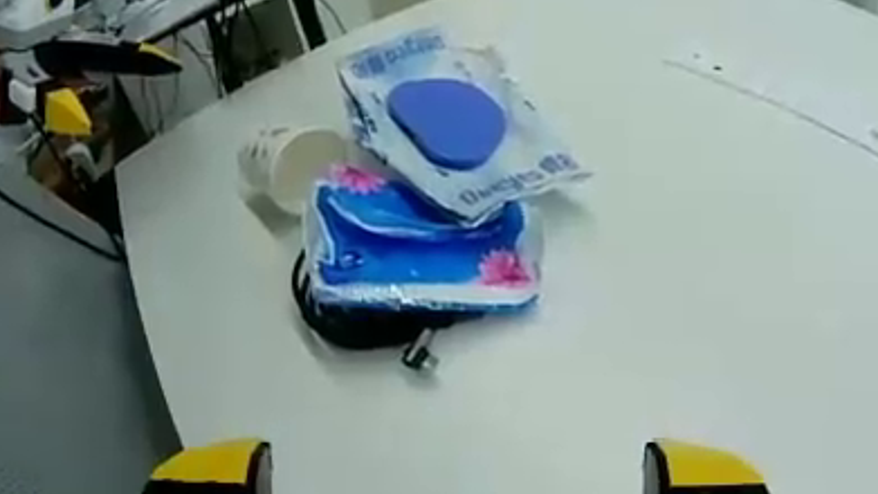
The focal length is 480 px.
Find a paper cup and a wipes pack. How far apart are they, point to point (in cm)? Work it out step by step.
Paper cup: at (284, 160), depth: about 34.0 cm
Wipes pack: at (439, 113), depth: about 35.0 cm
Difference in the image plane: about 12.2 cm
Depth difference = 35.0 - 34.0 = 1.0 cm
Straight-line distance = sqrt(difference in the image plane^2 + depth difference^2) = sqrt(12.2^2 + 1.0^2) = 12.2 cm
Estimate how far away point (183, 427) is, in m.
0.246
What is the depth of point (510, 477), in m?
0.205
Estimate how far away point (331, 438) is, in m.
0.233
